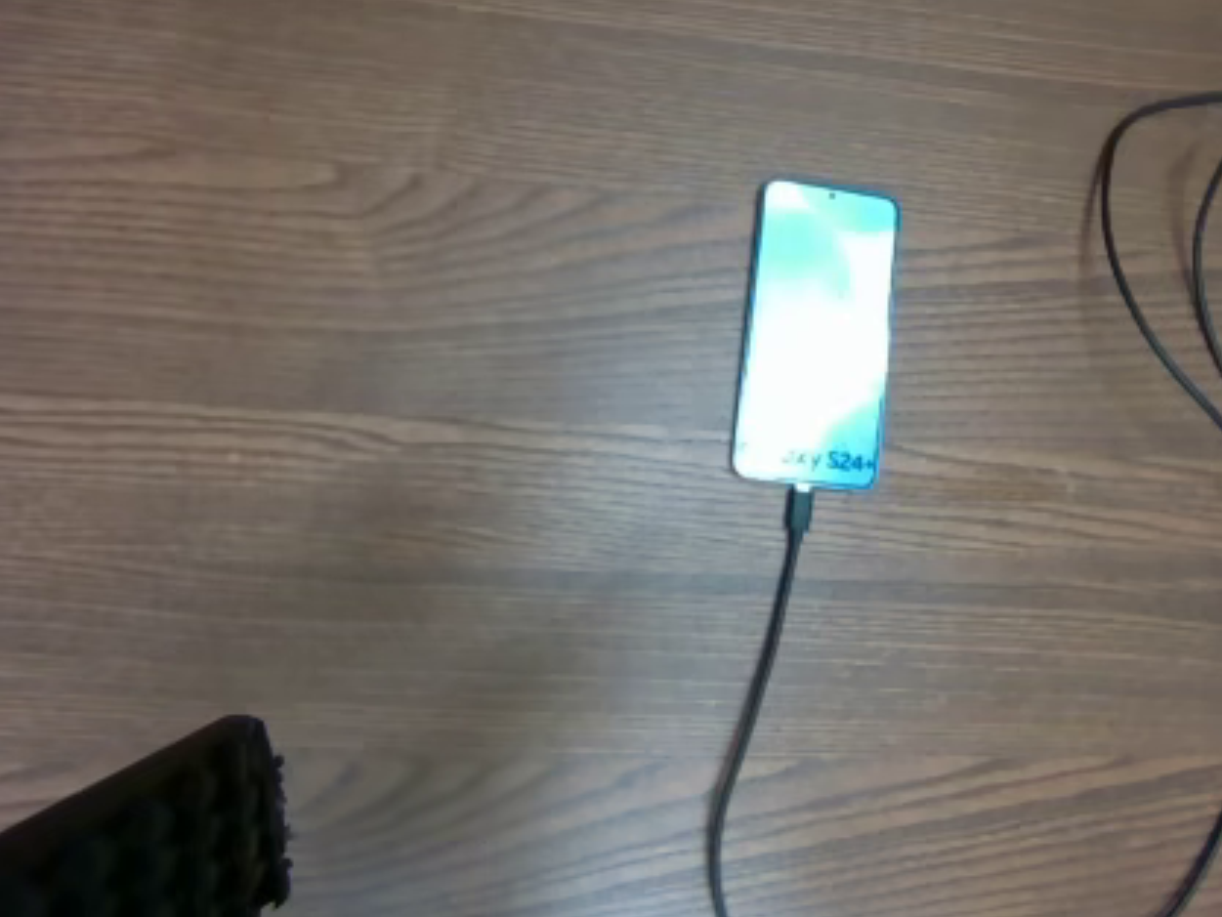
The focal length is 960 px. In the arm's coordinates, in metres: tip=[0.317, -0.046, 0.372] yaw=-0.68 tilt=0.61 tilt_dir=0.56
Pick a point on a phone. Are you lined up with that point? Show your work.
Phone: at (813, 376)
Spot straight below the gripper: (568, 591)
Error right in the picture ≈ 0.120 m
Error up in the picture ≈ 0.109 m
Picture right, in the arm's axes = (cos(yaw), sin(yaw)) = (cos(-0.68), sin(-0.68)) = (0.778, -0.629)
Picture up, in the arm's axes = (-sin(yaw), cos(yaw)) = (0.629, 0.778)
Move = error right × picture right + error up × picture up = 0.120 × (0.778, -0.629) + 0.109 × (0.629, 0.778) = (0.162, 0.009) m
New position = tip + move = (0.317, -0.046) + (0.162, 0.009) = (0.479, -0.037) m
Distance to move = √(0.162² + 0.009²) = 0.162 m
Lined up (within 0.02 m)? 0.162 ≥ 0.02, so no
